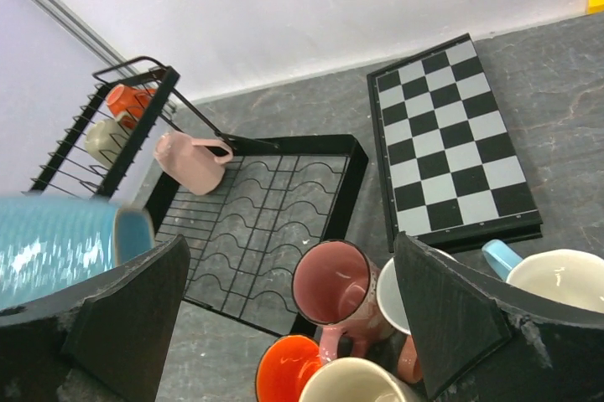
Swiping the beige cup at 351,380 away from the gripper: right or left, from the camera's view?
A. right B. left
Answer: A. right
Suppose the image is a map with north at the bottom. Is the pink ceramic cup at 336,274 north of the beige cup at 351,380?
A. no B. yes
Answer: A. no
